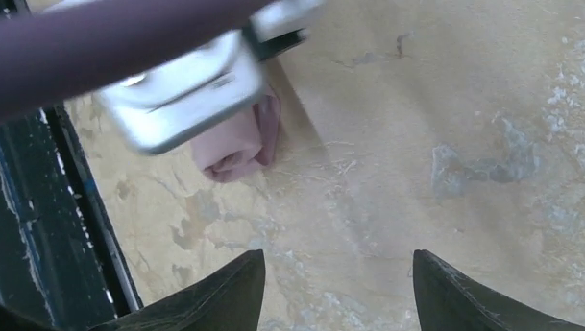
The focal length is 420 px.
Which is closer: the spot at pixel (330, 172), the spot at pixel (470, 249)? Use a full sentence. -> Checking the spot at pixel (330, 172) against the spot at pixel (470, 249), the one with less depth is the spot at pixel (470, 249).
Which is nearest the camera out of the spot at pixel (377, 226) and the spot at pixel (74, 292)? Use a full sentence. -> In the depth comparison of the spot at pixel (377, 226) and the spot at pixel (74, 292), the closer one is the spot at pixel (377, 226).
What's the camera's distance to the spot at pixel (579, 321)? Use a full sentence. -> The camera sees the spot at pixel (579, 321) at a depth of 7.8 in.
